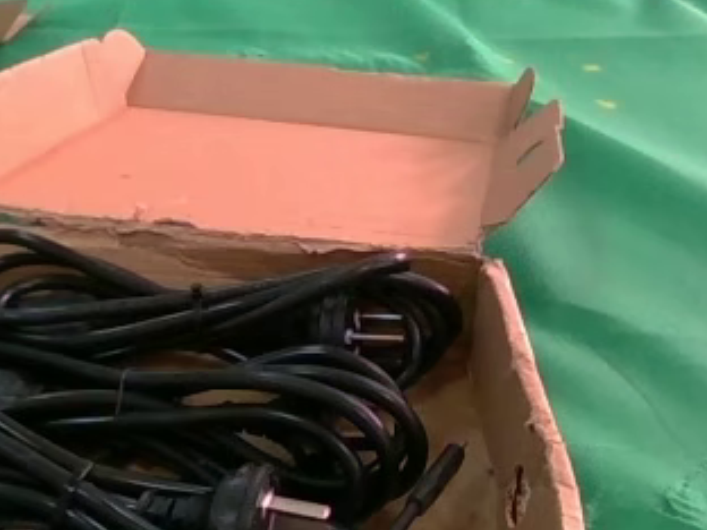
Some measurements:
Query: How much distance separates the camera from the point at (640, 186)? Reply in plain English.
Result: The depth is 0.466 m.
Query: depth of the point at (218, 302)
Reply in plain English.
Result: 0.335 m or so.
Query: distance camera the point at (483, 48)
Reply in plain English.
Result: Roughly 0.603 m.
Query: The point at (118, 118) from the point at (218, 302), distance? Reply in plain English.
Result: About 0.219 m apart.
